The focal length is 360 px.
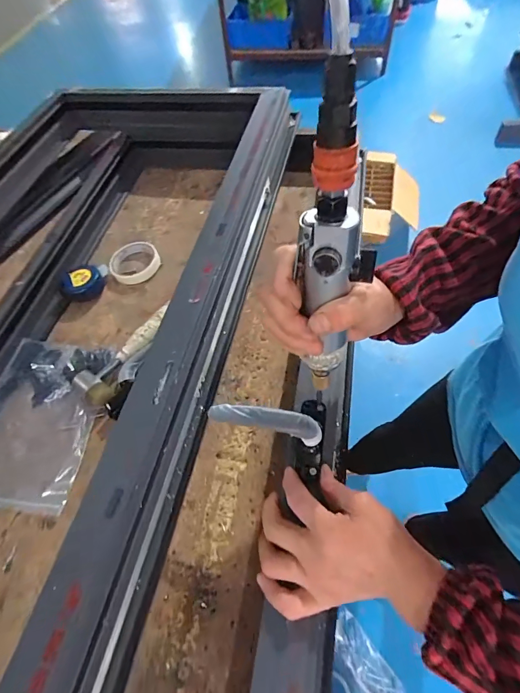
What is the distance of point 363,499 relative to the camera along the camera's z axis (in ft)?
1.078

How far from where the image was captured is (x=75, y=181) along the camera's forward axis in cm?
78.7

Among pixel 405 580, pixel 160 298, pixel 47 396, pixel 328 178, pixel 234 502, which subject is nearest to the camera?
pixel 328 178

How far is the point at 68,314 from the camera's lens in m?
0.596

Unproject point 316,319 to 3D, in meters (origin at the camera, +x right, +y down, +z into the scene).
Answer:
(0.042, -0.020, 0.265)

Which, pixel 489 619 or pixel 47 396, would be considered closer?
pixel 489 619

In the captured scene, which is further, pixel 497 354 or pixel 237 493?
pixel 237 493

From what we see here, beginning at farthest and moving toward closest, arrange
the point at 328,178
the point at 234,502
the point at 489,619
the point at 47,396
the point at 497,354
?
the point at 47,396 > the point at 234,502 > the point at 497,354 > the point at 489,619 > the point at 328,178

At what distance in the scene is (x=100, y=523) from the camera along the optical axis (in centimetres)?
30.4

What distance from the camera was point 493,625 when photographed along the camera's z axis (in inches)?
9.61

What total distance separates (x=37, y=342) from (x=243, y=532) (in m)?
0.426

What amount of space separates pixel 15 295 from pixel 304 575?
1.818 ft

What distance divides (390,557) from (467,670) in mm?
78

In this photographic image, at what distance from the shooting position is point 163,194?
0.769 metres

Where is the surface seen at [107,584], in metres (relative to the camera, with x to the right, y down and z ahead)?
(-0.125, 0.195, 0.290)

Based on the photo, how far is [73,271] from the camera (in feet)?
1.994

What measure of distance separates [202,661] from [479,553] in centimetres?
45.2

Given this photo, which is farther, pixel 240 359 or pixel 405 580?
pixel 240 359

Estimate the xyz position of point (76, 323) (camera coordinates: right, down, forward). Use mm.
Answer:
(-303, -38, 588)

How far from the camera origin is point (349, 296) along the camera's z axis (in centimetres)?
26.1

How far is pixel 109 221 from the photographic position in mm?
737

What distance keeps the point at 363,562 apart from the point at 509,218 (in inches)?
12.92

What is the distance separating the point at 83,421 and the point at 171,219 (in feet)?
1.377
